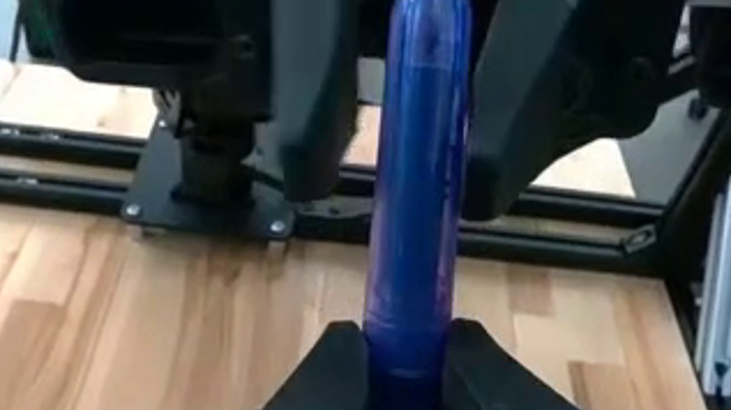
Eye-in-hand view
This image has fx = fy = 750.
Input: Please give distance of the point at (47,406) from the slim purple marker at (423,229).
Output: 427 mm
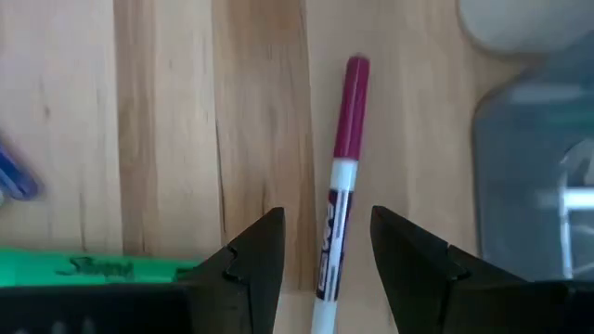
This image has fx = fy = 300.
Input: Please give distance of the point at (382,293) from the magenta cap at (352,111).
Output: 87 mm
